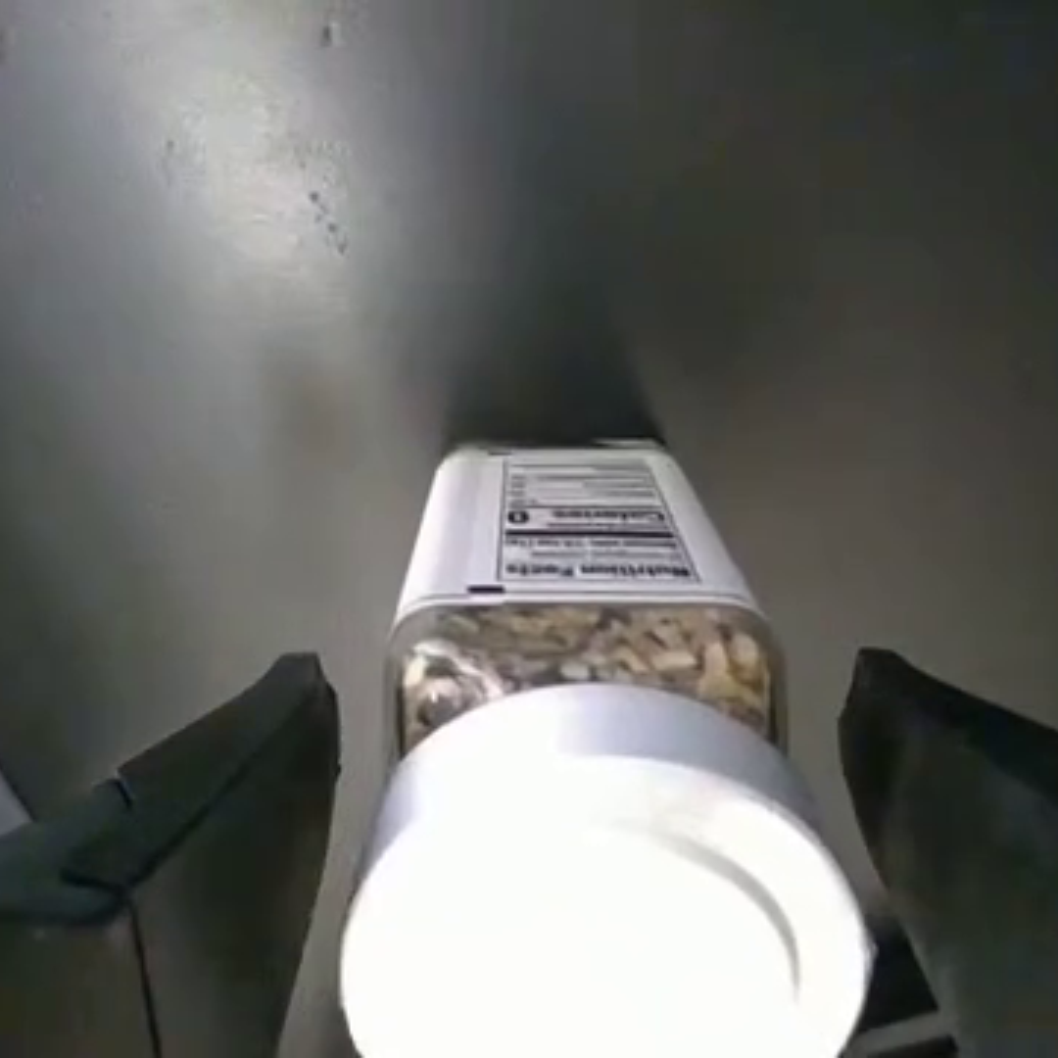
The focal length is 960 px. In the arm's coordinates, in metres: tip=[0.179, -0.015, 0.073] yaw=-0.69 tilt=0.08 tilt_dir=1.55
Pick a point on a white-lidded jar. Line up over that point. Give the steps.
White-lidded jar: pixel (583, 794)
Spot straight below the gripper: (587, 711)
Offset right in the picture ≈ -0.001 m
Offset up in the picture ≈ 0.007 m, ignoring height (the point only appears below the landing spot because of the viewpoint)
Picture right, in the arm's axes = (cos(yaw), sin(yaw)) = (cos(-0.69), sin(-0.69)) = (0.771, -0.637)
Picture up, in the arm's axes = (-sin(yaw), cos(yaw)) = (0.637, 0.771)
Move = offset right × picture right + offset up × picture up = -0.001 × (0.771, -0.637) + 0.007 × (0.637, 0.771) = (0.004, 0.006) m
Goal = tip + move = (0.179, -0.015) + (0.004, 0.006) = (0.183, -0.009) m
Length of the move = √(0.004² + 0.006²) = 0.007 m
Lined up to begin with (within 0.02 m)? 0.007 < 0.02, so yes
